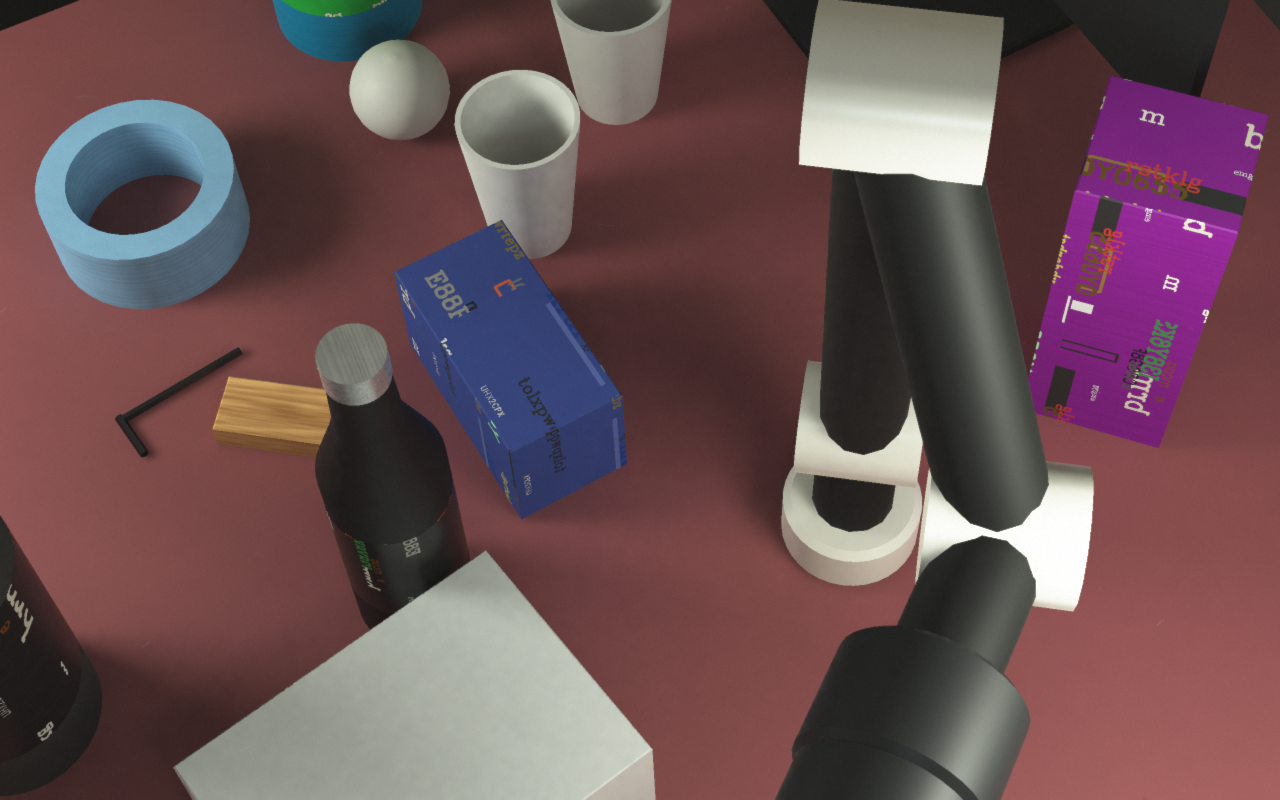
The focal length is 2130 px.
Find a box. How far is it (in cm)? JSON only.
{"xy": [513, 368], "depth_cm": 106.6}
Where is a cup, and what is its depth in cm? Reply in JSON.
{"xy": [521, 135], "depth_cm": 116.8}
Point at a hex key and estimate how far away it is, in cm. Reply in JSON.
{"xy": [165, 395], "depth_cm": 114.3}
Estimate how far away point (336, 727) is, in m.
0.966
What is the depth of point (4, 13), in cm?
154.0
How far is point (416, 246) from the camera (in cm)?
119.3
